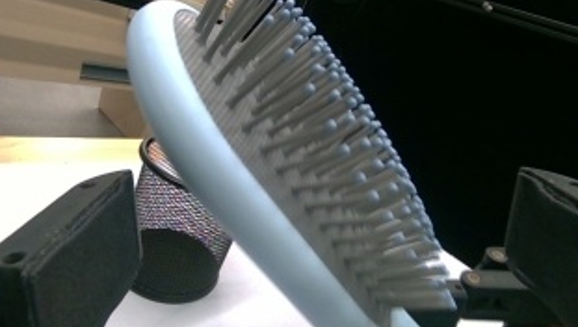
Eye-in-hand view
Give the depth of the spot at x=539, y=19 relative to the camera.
About 1043 mm from the camera.
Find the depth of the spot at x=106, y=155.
Maybe 468 mm.
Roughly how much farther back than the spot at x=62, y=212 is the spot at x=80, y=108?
Roughly 1928 mm farther from the camera.
